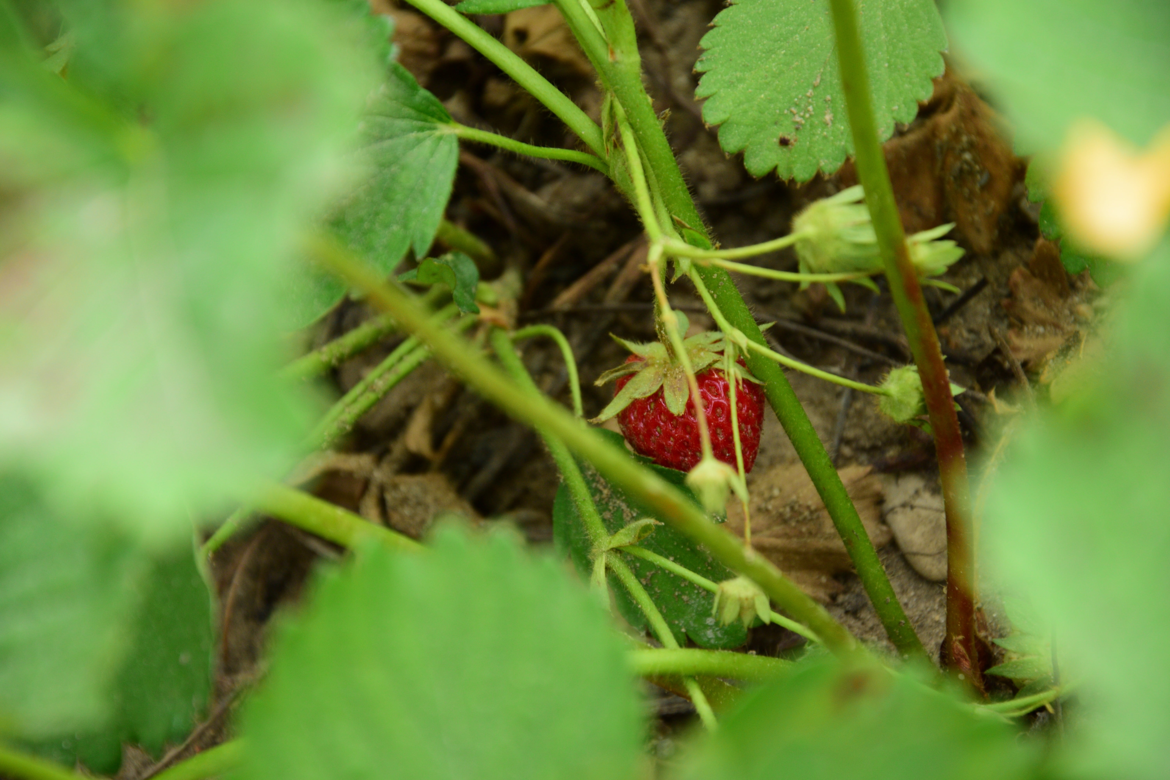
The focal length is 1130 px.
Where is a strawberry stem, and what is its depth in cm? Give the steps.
Pixel: (661, 633)
Opposite edges: (614, 556), (715, 726)
Size in pixels = √((715 − 614)² + (726 − 556)²) = 198 px
Actual size ≈ 3.0 cm
Distance from the camera = focal length × actual size ÷ size in pixels = 1130 × 3.0 ÷ 198 = 17.1 cm
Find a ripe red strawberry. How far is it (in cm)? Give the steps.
Pixel: (673, 408)
Opposite edges: (597, 381), (762, 425)
Size in pixels = √((762 − 597)² + (425 − 381)²) = 171 px
Actual size ≈ 2.9 cm
Distance from the camera = focal length × actual size ÷ size in pixels = 1130 × 2.9 ÷ 171 = 19.2 cm
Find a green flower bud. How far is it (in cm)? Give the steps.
Pixel: (837, 235)
Opposite edges: (830, 273), (845, 190)
Size in pixels = √((845 − 830)² + (273 − 190)²) = 84 px
Actual size ≈ 1.2 cm
Distance from the camera = focal length × actual size ÷ size in pixels = 1130 × 1.2 ÷ 84 = 16.1 cm
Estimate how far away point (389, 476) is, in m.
0.267
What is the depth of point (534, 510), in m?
0.263
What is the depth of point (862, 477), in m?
0.232
